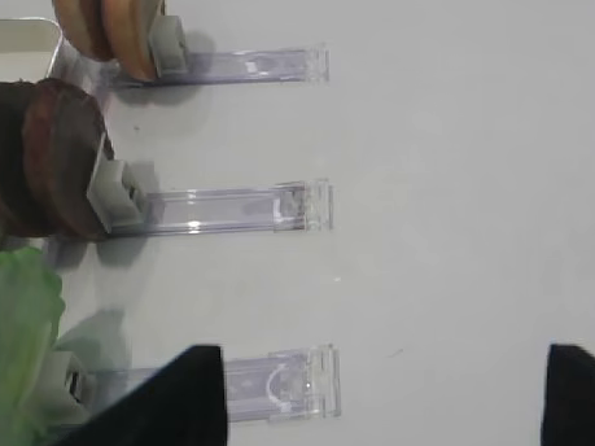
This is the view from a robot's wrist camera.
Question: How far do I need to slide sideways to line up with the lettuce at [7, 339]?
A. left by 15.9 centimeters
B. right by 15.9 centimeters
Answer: A. left by 15.9 centimeters

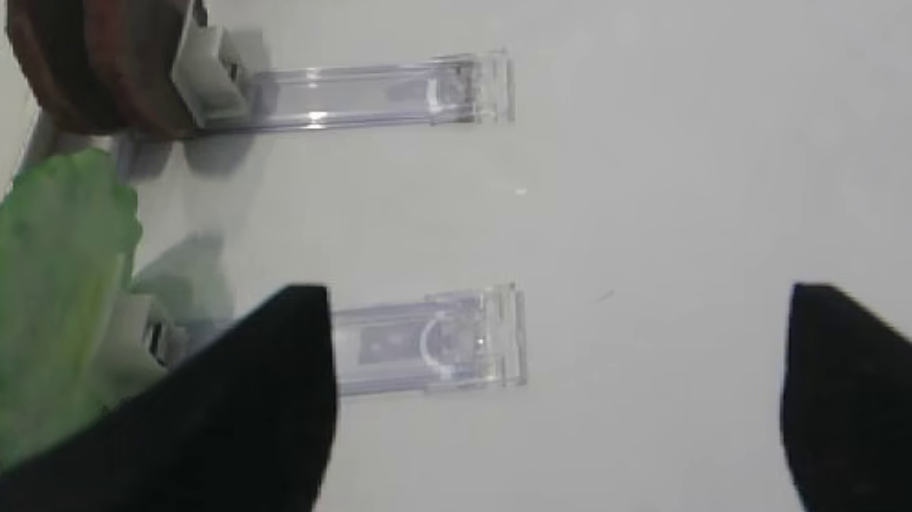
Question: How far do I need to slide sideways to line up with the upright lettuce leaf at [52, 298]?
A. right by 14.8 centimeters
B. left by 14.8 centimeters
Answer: B. left by 14.8 centimeters

